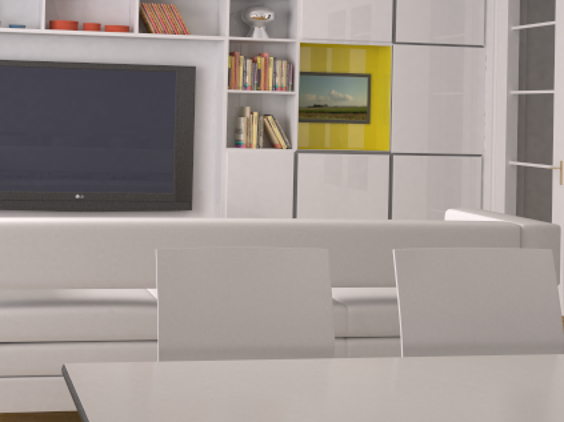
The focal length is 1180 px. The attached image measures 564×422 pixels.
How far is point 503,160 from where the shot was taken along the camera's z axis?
28.9 ft

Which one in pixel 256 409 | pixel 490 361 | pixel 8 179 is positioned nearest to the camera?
pixel 256 409

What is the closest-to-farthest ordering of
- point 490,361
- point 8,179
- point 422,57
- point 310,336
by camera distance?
point 490,361 < point 310,336 < point 8,179 < point 422,57

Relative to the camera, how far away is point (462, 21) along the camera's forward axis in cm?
900

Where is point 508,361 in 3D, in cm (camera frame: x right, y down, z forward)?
(53, 35, 288)

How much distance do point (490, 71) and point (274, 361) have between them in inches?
259

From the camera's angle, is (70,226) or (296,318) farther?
(70,226)

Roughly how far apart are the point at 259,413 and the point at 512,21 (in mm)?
6865

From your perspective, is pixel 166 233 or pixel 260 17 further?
pixel 260 17

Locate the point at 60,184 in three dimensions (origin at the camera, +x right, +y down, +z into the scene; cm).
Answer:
(-160, -19, 850)

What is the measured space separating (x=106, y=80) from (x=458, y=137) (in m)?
2.70

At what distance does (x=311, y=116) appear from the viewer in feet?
29.7

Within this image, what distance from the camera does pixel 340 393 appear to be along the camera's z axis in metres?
2.49

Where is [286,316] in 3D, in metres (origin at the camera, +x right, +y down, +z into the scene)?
(0.01, 0.28, 3.19)

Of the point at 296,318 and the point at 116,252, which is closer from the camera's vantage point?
the point at 296,318

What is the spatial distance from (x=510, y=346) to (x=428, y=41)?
5.84 m

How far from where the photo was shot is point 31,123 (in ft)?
27.6

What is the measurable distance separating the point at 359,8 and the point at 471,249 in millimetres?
5599

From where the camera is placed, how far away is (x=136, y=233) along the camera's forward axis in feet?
15.1

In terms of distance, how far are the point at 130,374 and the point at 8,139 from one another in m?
6.08

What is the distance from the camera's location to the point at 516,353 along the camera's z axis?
3.36 meters

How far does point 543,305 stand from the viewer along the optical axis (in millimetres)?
3390

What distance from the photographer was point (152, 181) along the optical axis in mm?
8679
